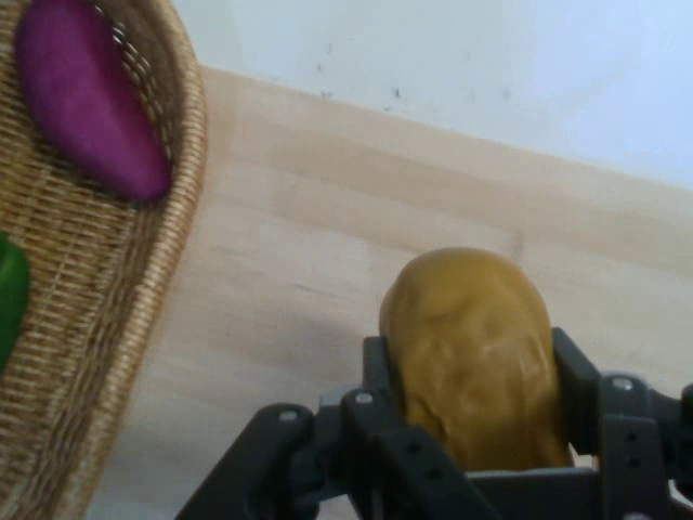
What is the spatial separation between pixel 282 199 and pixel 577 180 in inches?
6.05

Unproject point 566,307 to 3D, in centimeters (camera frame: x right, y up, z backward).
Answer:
(10.8, -2.4, -32.4)

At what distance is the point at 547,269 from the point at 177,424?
193mm

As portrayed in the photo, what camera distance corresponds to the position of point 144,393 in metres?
0.305

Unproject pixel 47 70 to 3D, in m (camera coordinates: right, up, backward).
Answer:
(-0.137, 0.086, -0.301)

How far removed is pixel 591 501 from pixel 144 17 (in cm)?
27.8

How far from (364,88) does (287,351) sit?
0.148m

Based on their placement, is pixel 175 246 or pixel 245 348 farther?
pixel 245 348

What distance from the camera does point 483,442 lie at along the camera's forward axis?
0.494 feet

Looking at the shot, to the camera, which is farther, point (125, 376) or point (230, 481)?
point (125, 376)

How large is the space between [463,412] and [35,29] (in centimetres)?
27.0

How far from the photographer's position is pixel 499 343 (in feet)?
0.517

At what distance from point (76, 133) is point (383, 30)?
17.1 cm

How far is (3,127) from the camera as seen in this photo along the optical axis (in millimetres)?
332

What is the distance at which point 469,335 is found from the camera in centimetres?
15.9

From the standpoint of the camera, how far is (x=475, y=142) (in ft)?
1.138

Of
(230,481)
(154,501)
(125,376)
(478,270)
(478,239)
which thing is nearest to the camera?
(230,481)

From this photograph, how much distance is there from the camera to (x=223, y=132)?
34.2 cm

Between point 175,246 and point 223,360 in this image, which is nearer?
point 175,246

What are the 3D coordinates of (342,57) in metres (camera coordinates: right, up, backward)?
(-0.002, 0.110, -0.358)

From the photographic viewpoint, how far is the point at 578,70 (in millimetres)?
361

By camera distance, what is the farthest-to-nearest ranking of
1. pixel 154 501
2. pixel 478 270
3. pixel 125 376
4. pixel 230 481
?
pixel 154 501 > pixel 125 376 > pixel 478 270 > pixel 230 481

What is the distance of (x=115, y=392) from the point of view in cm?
23.1
